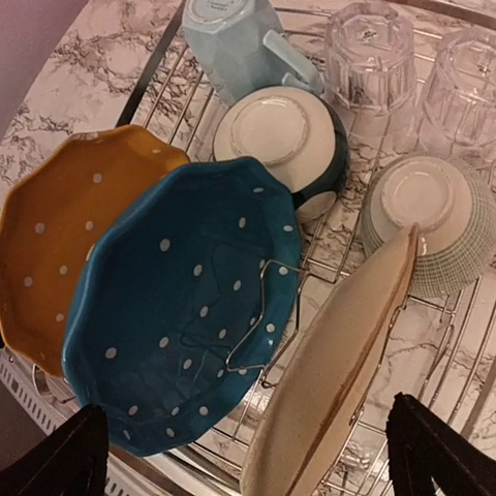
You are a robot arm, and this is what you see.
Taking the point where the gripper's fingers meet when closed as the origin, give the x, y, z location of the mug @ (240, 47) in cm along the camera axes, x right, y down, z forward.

[-0.2, -19.9, 14.3]

